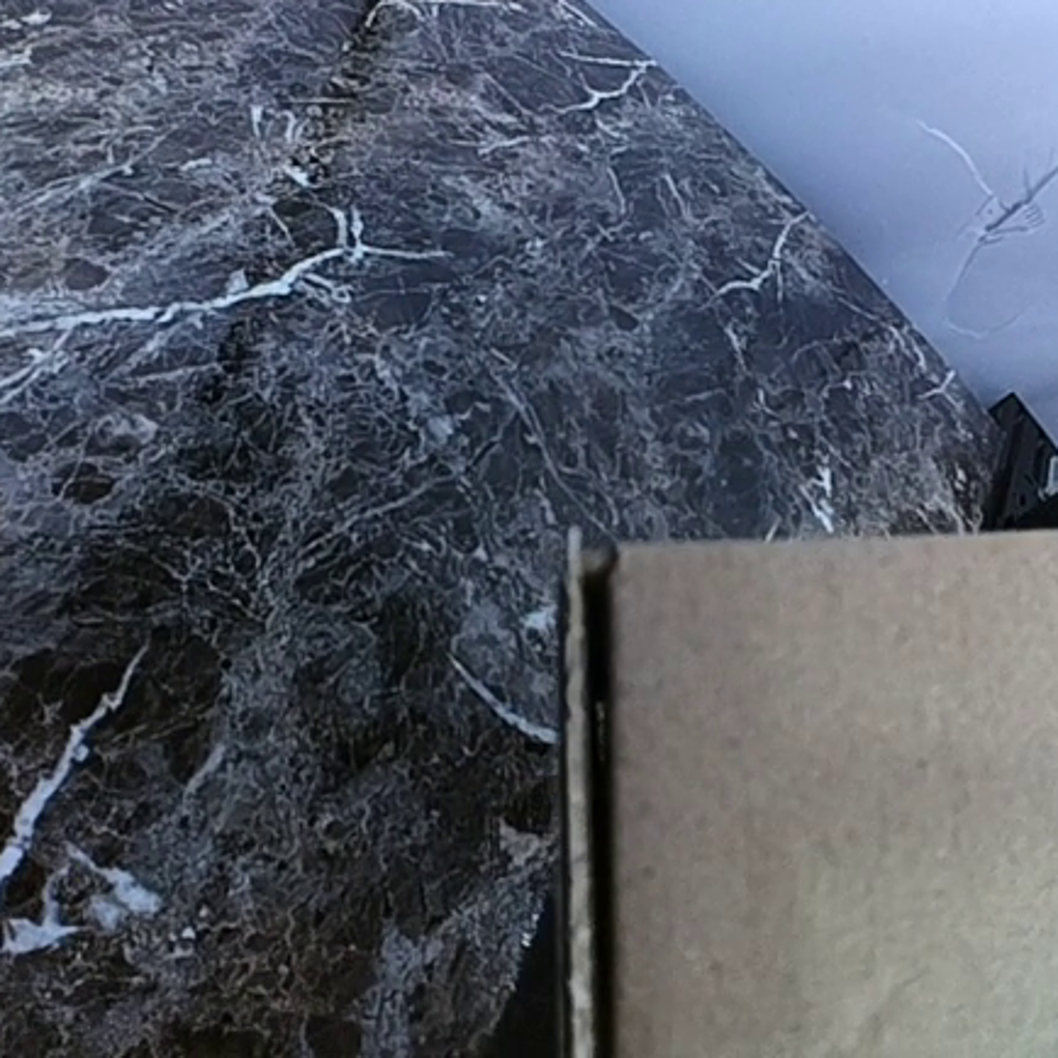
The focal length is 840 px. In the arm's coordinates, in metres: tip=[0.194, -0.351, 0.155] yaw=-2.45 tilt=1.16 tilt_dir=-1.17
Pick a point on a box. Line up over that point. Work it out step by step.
Box: at (993, 795)
Where the gripper would land: (626, 920)
Error right in the image ≈ -0.013 m (measured parallel to the ground, though from here the point appears right of the landing spot)
Error up in the image ≈ -0.001 m
Image right, in the arm's axes = (cos(yaw), sin(yaw)) = (cos(-2.45), sin(-2.45)) = (-0.770, -0.638)
Image up, in the arm's axes = (-sin(yaw), cos(yaw)) = (0.638, -0.770)
Move = error right · image right + error up · image up = -0.013 · (-0.770, -0.638) + (-0.001) · (0.638, -0.770) = (0.009, 0.009) m
New position = tip + move = (0.194, -0.351) + (0.009, 0.009) = (0.203, -0.342) m
Distance to move = √(0.009² + 0.009²) = 0.013 m
Lined up before moving (within 0.02 m)? 0.013 < 0.02, so yes
